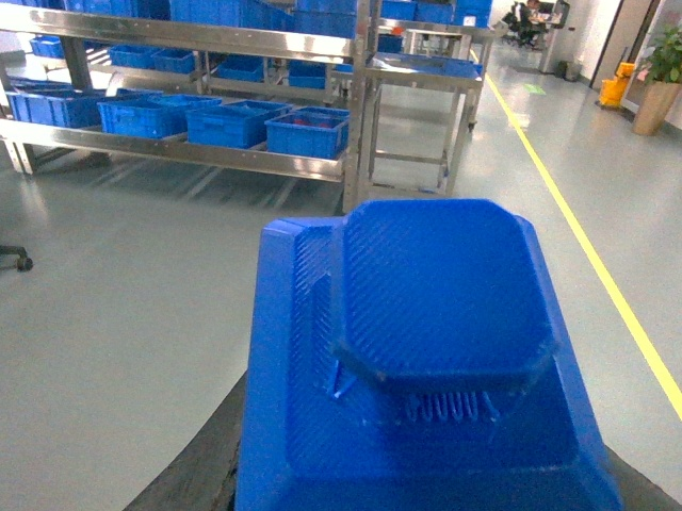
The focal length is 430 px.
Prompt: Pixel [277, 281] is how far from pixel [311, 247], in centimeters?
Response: 0.8 centimeters

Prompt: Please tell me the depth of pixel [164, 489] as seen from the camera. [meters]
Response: 0.063 meters

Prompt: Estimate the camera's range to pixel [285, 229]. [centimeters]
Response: 7.1 centimeters

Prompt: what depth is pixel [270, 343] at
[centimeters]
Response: 6.3 centimeters

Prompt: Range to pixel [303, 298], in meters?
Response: 0.066 meters

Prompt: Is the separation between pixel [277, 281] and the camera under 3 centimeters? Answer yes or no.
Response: no

